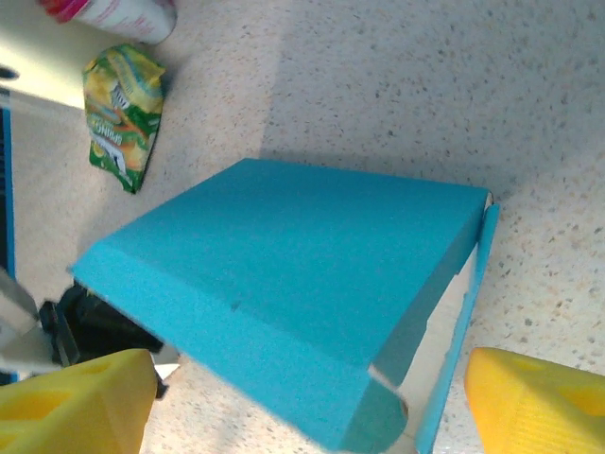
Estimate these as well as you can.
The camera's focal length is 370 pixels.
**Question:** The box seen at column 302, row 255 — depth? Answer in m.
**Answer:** 0.175 m.

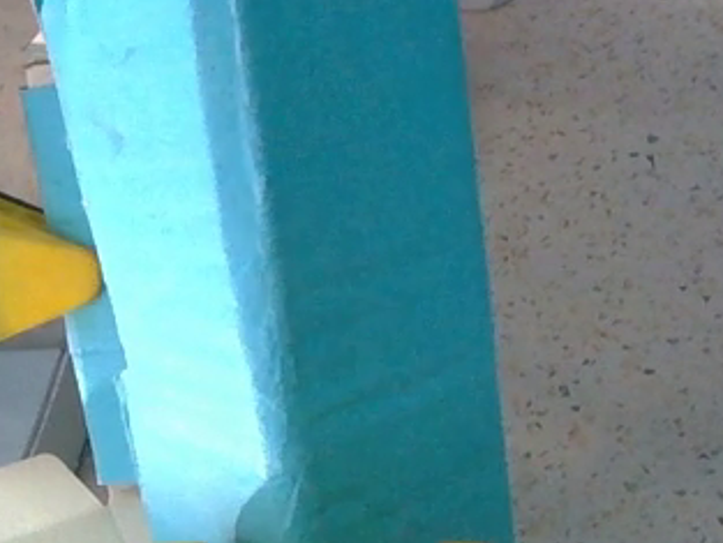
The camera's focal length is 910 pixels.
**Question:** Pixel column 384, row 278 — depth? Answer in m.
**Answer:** 0.092 m.

